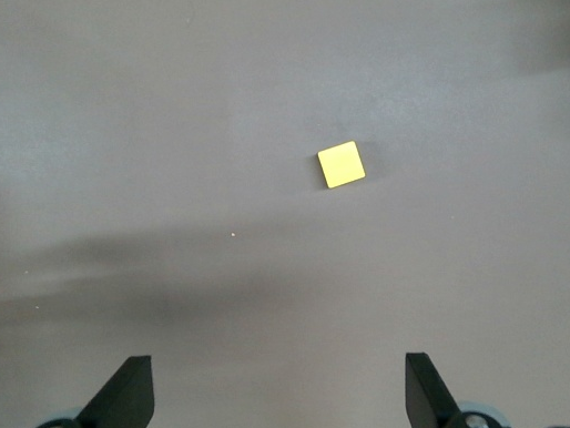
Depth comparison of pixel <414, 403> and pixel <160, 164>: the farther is pixel <160, 164>.
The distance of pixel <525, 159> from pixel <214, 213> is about 43.8 centimetres.
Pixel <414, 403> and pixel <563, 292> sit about 57.4 centimetres from each other.
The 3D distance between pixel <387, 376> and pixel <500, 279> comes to 21.6 centimetres.
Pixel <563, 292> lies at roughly 59.1 centimetres from the camera.
